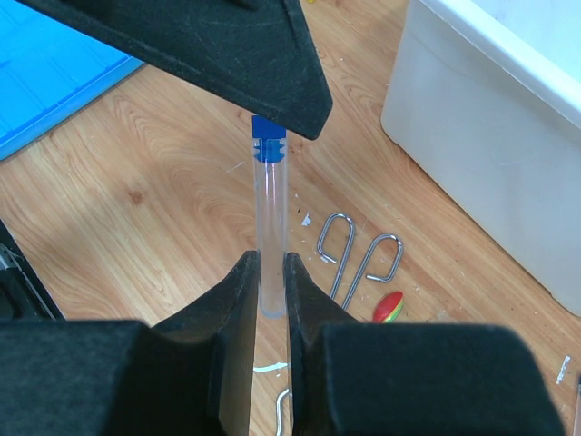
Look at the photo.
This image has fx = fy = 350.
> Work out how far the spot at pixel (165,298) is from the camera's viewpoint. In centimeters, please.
32.1 cm
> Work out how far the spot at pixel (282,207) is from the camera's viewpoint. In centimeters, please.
13.8 cm
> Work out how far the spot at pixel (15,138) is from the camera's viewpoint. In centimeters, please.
37.6 cm
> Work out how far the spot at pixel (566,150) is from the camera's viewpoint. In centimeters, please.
20.8 cm
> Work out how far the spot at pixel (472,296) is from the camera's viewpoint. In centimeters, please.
31.8 cm
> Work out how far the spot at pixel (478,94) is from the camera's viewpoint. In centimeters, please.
23.6 cm
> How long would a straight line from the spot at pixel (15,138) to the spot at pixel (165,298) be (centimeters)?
24.7 cm
